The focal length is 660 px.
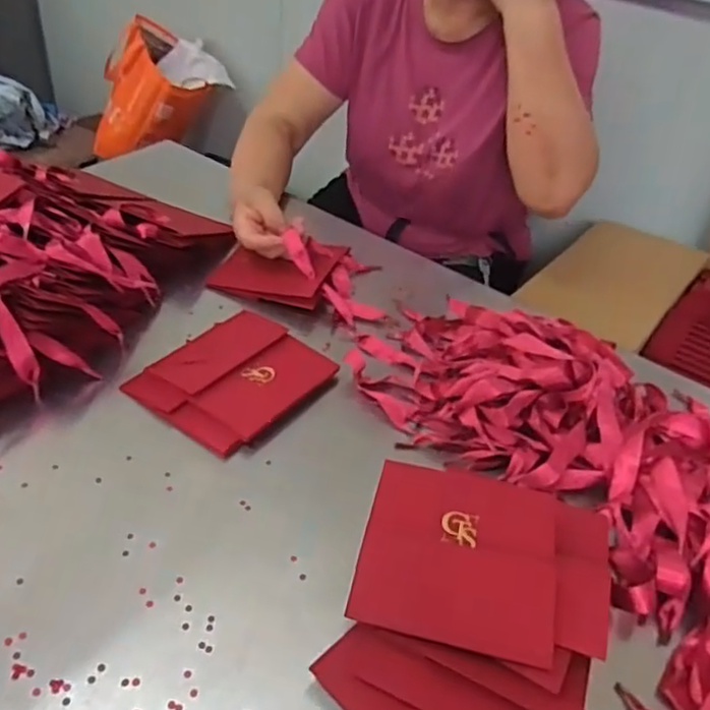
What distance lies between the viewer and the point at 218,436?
60.3 centimetres

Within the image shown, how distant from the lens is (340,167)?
1.291 meters

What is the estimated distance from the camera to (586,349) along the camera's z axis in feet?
2.209

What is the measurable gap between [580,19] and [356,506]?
0.755 meters

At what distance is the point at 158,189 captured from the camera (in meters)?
1.016

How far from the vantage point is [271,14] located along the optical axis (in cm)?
151.5

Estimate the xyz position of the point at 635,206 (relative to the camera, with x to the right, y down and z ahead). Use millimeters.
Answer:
(530, -280, 1245)

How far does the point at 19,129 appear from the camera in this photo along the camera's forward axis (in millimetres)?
1565

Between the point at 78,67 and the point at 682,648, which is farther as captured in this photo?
the point at 78,67

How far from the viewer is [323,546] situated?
0.535 m

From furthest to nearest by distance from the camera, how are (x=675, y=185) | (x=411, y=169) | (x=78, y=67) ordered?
(x=78, y=67)
(x=675, y=185)
(x=411, y=169)

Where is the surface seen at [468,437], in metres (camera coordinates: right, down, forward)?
(0.107, 0.079, 0.624)

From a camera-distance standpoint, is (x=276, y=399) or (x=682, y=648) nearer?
(x=682, y=648)

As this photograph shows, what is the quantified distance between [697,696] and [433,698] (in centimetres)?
19.1

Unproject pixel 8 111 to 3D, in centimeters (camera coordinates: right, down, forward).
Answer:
(-82.1, -57.7, 156.2)

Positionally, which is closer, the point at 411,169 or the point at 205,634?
the point at 205,634

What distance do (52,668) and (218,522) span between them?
0.154 meters

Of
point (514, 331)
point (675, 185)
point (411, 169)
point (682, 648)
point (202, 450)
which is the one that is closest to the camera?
point (682, 648)

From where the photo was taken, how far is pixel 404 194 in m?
1.108

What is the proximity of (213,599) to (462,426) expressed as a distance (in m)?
0.273

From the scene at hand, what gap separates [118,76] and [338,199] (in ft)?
2.203

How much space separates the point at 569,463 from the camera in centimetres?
58.4

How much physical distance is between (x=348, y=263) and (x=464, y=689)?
0.520m
